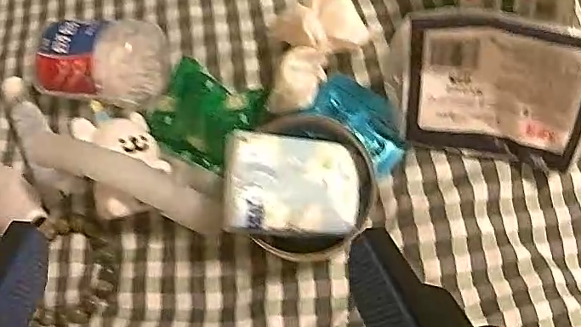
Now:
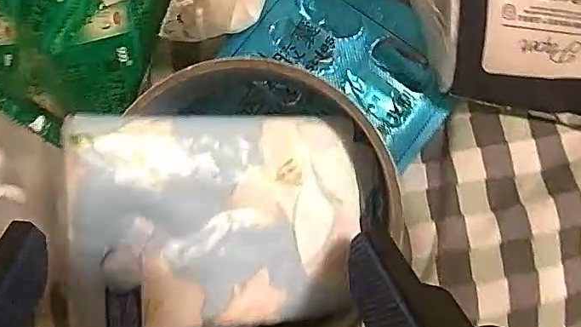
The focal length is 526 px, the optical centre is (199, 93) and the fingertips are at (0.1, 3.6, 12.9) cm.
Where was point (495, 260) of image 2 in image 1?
[426, 215]
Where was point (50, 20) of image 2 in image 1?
[204, 98]
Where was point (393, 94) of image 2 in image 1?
[376, 141]
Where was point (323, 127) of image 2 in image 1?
[343, 148]
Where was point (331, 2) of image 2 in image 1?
[347, 98]
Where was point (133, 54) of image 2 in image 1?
[249, 118]
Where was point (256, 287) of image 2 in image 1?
[313, 211]
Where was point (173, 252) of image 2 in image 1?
[278, 191]
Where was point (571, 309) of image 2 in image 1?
[470, 244]
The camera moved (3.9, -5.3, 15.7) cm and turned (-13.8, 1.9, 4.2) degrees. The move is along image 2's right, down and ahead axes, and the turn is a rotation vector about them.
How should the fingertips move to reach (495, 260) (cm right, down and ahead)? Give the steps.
In image 1: (426, 215)
Lens distortion: noticeable, but triangulation still works here
Corrected for the turn = (426, 215) rotated by (13.8, -1.9, -4.2) degrees = (404, 70)
Shift in y = 70 − 260 = -190 px
Pixels from centre = 70 − 93 = -23 px
Depth = (focal length × move down − pixels from centre × move ahead) ÷ shift = (526 × (-5.3) − (-23) × 15.7) ÷ (-190) = (-2787.8 − (-361.1)) ÷ (-190) = -2426.7 ÷ (-190) = 12.8 cm
Right of the camera ≈ 8.5 cm
Down from the camera ≈ 4.8 cm
From the fingertips = (right, down, depth) − fingertips = (8.5, 4.8, 12.8) − (0.1, 3.6, 12.9) = (8.4, 1.2, -0.1) cm
If I closed now, would that point be between the fingertips? no
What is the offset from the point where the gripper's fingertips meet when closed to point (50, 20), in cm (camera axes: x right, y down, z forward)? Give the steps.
In image 1: (204, 98)
Lens distortion: small
Corrected for the turn = (204, 98) rotated by (13.8, -1.9, -4.2) degrees = (182, -31)
Shift in x = 182 − 50 = 132 px
Pixels from centre = 182 − 199 = -17 px
Depth = (focal length × move right − pixels from centre × move ahead) ÷ shift = (526 × 3.9 − (-17) × 15.7) ÷ 132 = (2051.4 − (-266.9)) ÷ 132 = 2318.3 ÷ 132 = 17.6 cm
Right of the camera ≈ -5.2 cm
Down from the camera ≈ -2.5 cm
From the fingertips = (right, down, depth) − fingertips = (-5.2, -2.5, 17.6) − (0.1, 3.6, 12.9) = (-5.3, -6.1, 4.7) cm
If I closed now, would that point be between the fingertips? no
